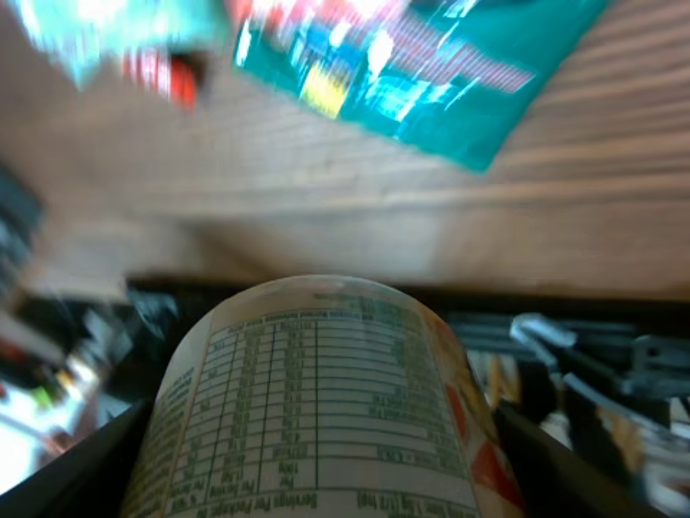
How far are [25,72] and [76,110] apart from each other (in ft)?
0.133

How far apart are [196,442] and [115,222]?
452 millimetres

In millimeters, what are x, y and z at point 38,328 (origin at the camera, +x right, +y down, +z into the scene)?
(-1195, 272, 1750)

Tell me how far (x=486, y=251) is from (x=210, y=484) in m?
0.271

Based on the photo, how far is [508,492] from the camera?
0.240ft

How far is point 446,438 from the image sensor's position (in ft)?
0.236

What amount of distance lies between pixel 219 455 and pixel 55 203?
20.18 inches

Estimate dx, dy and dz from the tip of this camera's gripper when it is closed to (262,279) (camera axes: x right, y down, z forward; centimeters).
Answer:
(-7.7, -1.4, 35.9)

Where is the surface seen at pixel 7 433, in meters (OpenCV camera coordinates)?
(-1.641, 0.851, 2.177)

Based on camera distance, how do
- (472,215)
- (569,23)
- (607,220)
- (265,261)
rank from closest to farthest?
(569,23) → (607,220) → (472,215) → (265,261)

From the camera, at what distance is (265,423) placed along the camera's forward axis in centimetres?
6.7

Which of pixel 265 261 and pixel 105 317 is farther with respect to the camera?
pixel 105 317

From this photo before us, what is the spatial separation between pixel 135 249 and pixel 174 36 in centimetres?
34.1

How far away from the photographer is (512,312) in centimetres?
32.7

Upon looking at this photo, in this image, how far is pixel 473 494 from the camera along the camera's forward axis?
67 mm

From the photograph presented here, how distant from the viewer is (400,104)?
0.220 metres

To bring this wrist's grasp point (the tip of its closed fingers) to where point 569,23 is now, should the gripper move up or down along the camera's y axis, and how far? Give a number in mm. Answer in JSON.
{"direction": "up", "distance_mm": 119}

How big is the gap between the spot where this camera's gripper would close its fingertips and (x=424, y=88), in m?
0.164

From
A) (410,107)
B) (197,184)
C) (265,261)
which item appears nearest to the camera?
(410,107)

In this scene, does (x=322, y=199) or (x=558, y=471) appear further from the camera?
(x=322, y=199)

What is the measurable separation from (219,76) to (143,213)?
212 millimetres

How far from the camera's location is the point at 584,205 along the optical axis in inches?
9.84

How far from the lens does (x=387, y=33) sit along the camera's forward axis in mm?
194

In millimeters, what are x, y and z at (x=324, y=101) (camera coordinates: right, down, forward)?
(-11, -80, 235)

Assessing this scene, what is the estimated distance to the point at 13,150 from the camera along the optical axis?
417 mm

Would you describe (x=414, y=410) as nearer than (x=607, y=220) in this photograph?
Yes

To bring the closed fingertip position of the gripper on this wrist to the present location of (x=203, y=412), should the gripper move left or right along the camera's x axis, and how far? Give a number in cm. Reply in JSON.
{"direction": "left", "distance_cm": 1.8}
